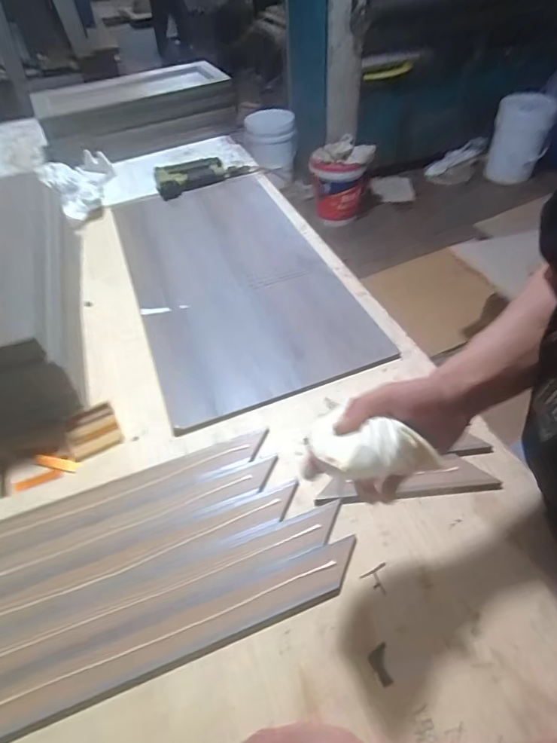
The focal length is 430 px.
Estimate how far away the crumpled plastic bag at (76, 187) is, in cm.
108.1
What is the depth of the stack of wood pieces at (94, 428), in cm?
61.0
